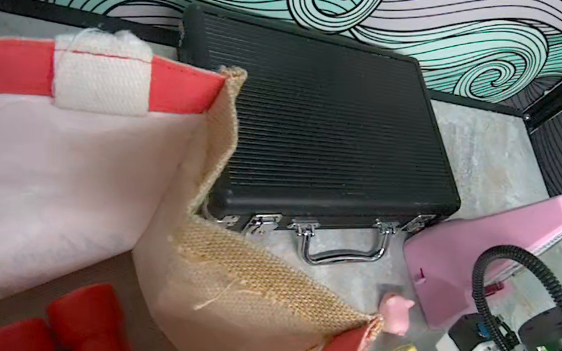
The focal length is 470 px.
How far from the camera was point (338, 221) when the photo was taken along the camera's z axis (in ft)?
1.610

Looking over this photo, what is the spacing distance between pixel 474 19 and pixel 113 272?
53.5cm

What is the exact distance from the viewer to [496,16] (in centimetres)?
63.1

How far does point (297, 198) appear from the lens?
45.0cm

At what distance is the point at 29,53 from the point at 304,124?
0.299 meters

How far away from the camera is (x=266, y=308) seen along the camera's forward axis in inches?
9.41

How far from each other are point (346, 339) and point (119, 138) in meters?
0.154

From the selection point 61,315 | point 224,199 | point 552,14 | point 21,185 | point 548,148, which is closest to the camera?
point 21,185

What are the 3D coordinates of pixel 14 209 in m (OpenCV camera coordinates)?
(-0.149, 0.021, 0.303)

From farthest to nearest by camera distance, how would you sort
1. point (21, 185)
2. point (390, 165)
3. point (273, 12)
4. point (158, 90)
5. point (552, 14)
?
point (552, 14) → point (273, 12) → point (390, 165) → point (21, 185) → point (158, 90)

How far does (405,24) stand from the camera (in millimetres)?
626

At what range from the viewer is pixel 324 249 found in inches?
19.94

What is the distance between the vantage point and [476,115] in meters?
0.727

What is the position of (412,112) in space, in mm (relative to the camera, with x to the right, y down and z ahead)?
(164, -71, 566)

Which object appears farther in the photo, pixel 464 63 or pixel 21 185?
pixel 464 63

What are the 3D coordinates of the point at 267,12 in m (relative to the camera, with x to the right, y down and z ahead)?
(-0.009, -0.174, 0.586)

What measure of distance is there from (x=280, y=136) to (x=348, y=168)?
7.5cm

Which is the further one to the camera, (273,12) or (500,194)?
(500,194)

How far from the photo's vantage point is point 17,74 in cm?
22.5

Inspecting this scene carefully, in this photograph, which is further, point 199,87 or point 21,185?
point 21,185

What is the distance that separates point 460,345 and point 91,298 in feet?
0.999

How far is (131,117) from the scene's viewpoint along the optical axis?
0.258 meters

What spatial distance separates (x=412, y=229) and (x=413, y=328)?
0.359ft
